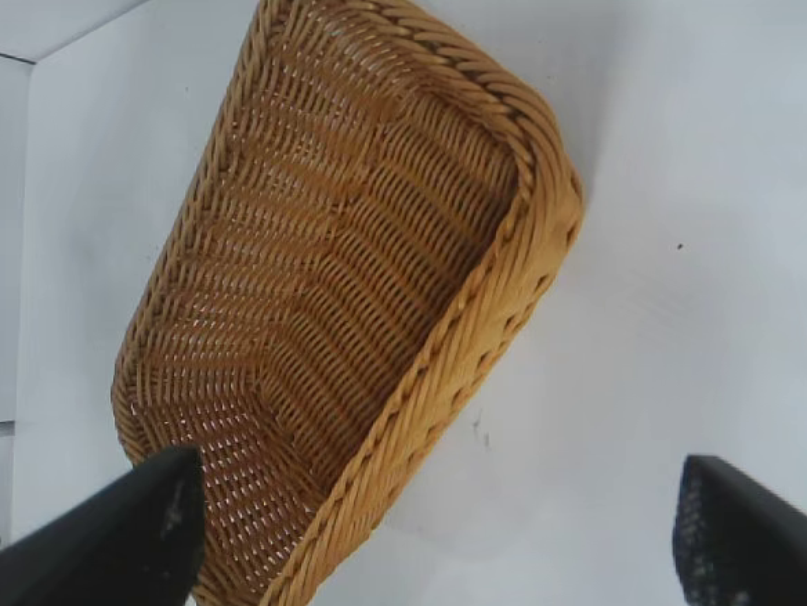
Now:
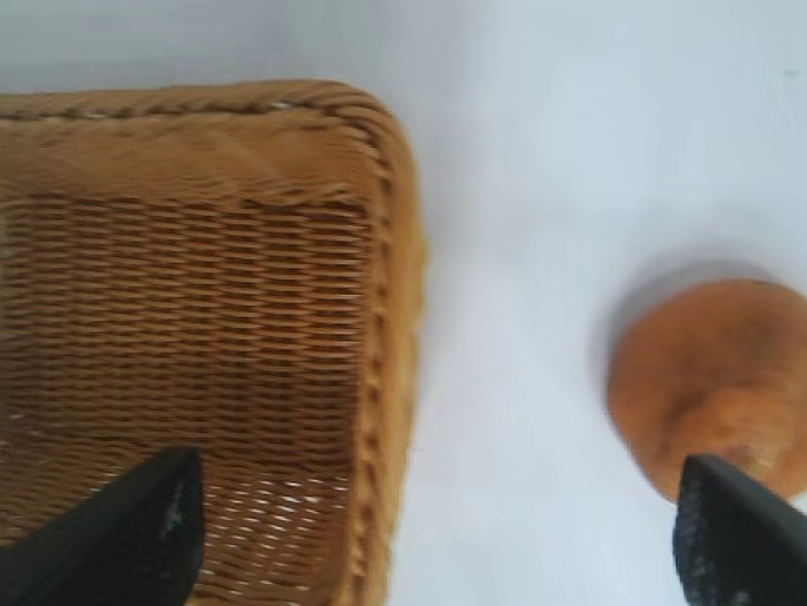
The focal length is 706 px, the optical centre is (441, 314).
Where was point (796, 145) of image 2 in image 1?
out of view
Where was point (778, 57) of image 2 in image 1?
out of view
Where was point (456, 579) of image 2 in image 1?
out of view
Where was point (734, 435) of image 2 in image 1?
out of view
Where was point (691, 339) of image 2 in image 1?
out of view
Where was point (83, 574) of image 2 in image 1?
on the gripper
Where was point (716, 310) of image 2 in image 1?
out of view
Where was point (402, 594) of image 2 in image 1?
out of view
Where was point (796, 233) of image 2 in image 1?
out of view
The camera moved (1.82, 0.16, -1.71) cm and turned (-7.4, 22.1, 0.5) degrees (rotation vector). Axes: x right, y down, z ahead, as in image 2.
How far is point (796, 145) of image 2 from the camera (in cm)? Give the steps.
Same point in image 1: out of view, so can't triangulate
Depth by eye: about 26.8 cm
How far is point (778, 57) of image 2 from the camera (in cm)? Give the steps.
Same point in image 1: out of view, so can't triangulate
Depth by eye: about 26.8 cm
